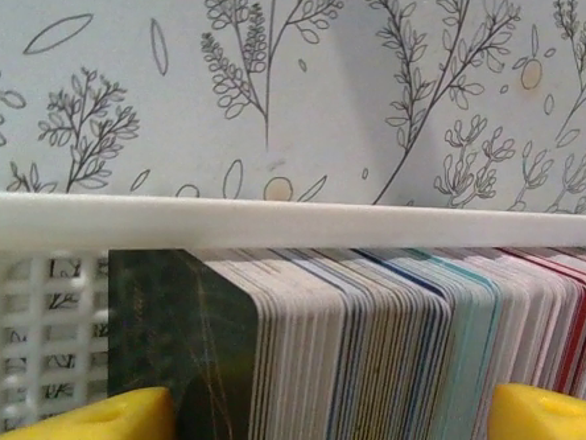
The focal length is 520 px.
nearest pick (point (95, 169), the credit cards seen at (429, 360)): the credit cards seen at (429, 360)
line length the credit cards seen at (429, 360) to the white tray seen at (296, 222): 3.3 centimetres
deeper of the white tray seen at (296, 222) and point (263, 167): point (263, 167)
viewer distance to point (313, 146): 13.0 centimetres
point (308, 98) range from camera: 12.5 centimetres
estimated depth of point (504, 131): 15.6 centimetres
